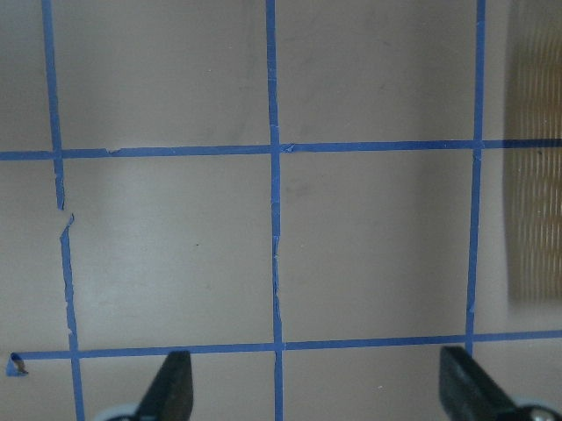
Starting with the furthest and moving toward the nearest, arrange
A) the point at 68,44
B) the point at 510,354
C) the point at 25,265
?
the point at 510,354 → the point at 25,265 → the point at 68,44

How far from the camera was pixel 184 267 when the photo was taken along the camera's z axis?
480 mm

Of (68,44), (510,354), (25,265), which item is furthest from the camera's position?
(510,354)

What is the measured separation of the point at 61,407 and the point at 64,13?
46.2 centimetres

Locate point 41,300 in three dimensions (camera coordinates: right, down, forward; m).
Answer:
(-0.289, 0.110, 0.477)

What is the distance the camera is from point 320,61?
0.46 meters

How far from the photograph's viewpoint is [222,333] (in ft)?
1.62

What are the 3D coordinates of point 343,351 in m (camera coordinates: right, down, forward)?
(0.071, 0.178, 0.503)

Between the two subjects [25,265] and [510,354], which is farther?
[510,354]

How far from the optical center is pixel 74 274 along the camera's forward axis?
1.557 feet

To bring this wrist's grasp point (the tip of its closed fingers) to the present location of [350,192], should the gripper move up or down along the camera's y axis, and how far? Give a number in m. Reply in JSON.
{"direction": "up", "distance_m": 0.078}

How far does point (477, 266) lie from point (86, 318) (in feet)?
1.56

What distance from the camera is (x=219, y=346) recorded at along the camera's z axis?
1.623 ft

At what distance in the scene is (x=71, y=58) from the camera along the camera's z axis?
1.455ft

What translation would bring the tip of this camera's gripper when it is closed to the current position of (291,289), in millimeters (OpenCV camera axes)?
(-4, 39, 330)

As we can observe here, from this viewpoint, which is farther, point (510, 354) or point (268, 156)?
point (510, 354)

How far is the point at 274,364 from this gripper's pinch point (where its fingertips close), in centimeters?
36.7

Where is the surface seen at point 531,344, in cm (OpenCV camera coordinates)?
(31.1, 17.4, 51.3)

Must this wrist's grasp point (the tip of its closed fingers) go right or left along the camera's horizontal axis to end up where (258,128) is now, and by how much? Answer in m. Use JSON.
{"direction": "left", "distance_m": 0.042}

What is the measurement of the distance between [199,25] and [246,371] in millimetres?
409

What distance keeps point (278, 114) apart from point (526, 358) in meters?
0.44

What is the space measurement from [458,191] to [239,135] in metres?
0.27

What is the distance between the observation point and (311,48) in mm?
454

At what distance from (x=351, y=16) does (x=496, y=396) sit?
432mm

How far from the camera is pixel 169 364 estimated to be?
0.13 meters

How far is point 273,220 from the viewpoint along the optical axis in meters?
0.48
